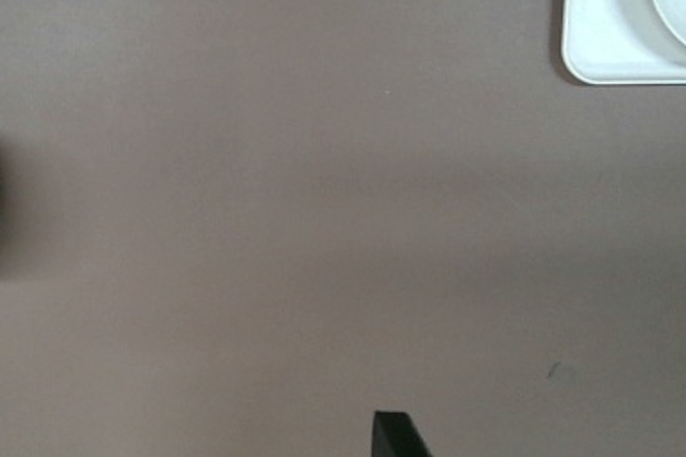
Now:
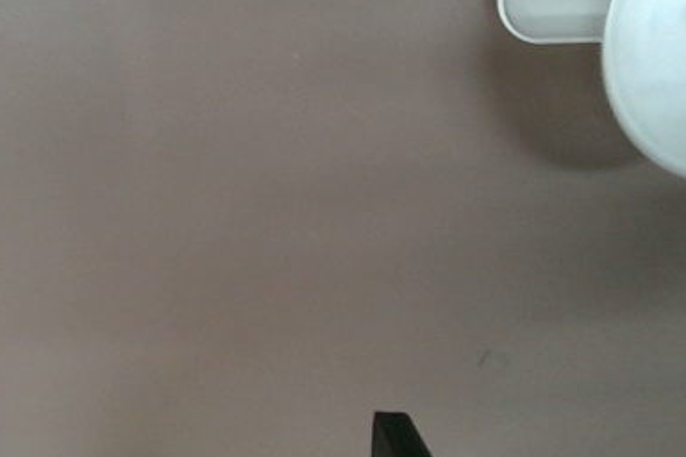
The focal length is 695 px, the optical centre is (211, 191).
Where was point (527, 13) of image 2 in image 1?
[588, 59]
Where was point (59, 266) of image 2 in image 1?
[171, 274]
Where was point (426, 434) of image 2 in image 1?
[499, 444]
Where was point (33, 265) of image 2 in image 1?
[147, 272]
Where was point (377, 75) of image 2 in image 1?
[457, 111]
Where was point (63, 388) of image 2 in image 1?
[166, 389]
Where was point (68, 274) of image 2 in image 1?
[179, 281]
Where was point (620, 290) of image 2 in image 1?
[676, 309]
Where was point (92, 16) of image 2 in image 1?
[214, 55]
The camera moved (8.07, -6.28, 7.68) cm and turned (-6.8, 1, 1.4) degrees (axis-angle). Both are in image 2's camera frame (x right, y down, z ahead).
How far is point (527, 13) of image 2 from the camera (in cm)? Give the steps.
In image 1: (588, 59)
Lens distortion: small
Corrected for the turn = (588, 59) rotated by (6.8, -1, -1.4) degrees = (579, -37)
Shift in x = 579 - 527 = 52 px
Pixels from centre = 579 - 211 = 368 px
Depth = (focal length · move right - pixels from centre · move ahead) / shift = (695 · 8.07 - 368 · 7.68) / 52 = (5608.65 - 2826.24) / 52 = 2782.41 / 52 = 53.5 cm
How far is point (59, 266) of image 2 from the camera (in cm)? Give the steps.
In image 1: (171, 274)
Lens distortion: small
Corrected for the turn = (171, 274) rotated by (6.8, -1, -1.4) degrees = (160, 192)
Shift in x = 160 - 59 = 101 px
Pixels from centre = 160 - 211 = -51 px
Depth = (focal length · move right - pixels from centre · move ahead) / shift = (695 · 8.07 - (-51) · 7.68) / 101 = (5608.65 - (-391.68)) / 101 = 6000.33 / 101 = 59.4 cm
